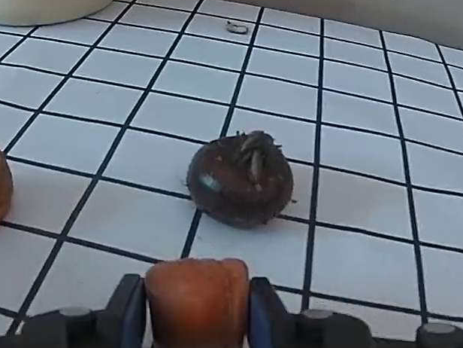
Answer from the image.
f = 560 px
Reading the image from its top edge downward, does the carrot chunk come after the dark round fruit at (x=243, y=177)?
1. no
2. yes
2.
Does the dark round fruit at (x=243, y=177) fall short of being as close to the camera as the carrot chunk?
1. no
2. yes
2.
